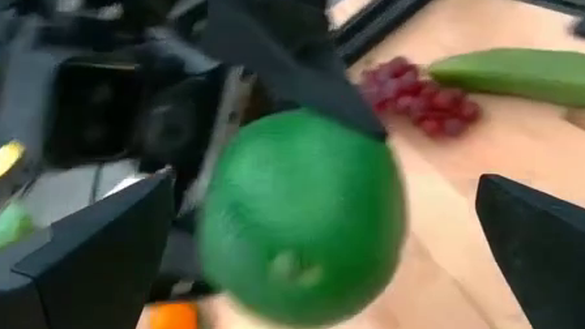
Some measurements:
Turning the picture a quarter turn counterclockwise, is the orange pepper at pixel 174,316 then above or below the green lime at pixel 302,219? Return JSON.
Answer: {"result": "below"}
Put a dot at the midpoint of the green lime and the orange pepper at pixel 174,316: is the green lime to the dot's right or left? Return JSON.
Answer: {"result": "right"}
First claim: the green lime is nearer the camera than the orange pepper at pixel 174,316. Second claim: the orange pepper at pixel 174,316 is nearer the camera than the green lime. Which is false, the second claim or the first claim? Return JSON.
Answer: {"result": "the second claim"}
